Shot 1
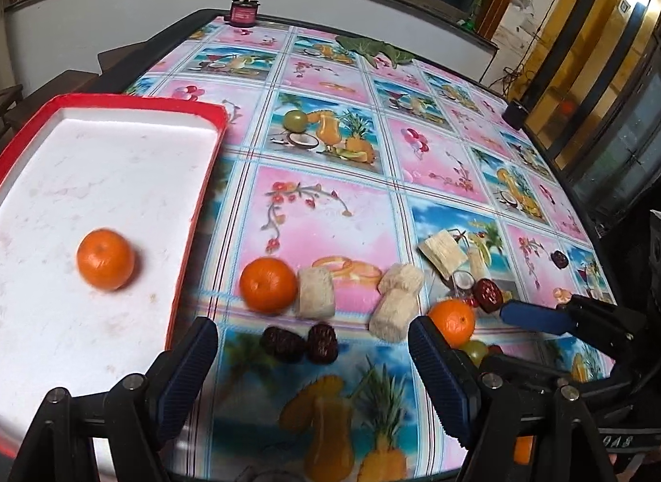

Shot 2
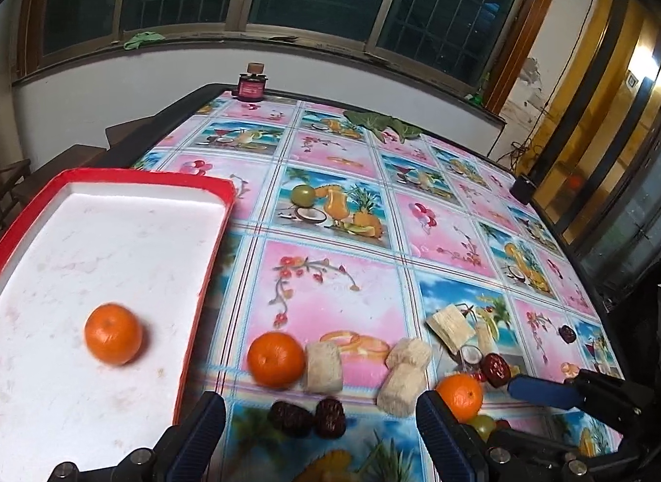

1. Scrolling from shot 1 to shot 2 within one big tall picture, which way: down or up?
Up.
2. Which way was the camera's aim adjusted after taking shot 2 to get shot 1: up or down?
Down.
